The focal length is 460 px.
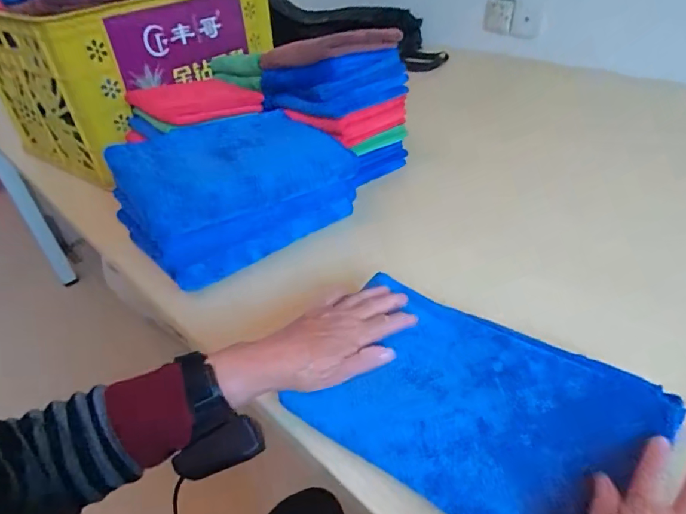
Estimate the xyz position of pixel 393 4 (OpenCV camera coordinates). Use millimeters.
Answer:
(152, -760, 1372)

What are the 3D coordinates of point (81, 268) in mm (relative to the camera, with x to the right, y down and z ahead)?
(-1211, 51, 2113)

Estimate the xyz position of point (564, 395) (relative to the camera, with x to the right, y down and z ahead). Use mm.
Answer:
(188, 118, 387)

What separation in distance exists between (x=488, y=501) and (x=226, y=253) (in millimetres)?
422

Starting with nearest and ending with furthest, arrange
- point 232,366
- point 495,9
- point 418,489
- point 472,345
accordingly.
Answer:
point 418,489, point 232,366, point 472,345, point 495,9

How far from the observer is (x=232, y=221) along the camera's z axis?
0.59 metres

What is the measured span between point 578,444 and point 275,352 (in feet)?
0.83

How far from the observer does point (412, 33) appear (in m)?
1.48

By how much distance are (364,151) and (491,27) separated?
939mm

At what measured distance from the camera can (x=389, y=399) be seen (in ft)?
1.29

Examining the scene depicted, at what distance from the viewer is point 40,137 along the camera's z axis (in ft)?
3.16

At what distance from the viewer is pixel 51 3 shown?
2.406ft

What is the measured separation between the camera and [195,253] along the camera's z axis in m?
0.58

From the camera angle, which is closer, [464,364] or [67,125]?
[464,364]

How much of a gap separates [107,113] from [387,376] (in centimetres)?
70.7

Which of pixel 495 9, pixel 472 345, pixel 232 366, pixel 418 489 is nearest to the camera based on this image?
pixel 418 489

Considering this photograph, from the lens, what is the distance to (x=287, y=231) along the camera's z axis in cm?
64.7

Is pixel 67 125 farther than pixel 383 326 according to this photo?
Yes

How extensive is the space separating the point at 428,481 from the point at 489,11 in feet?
4.60

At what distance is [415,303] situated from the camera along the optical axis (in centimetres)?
48.3

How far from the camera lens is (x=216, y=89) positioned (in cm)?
83.2

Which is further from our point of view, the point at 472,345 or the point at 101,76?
the point at 101,76

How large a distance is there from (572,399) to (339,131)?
506 mm
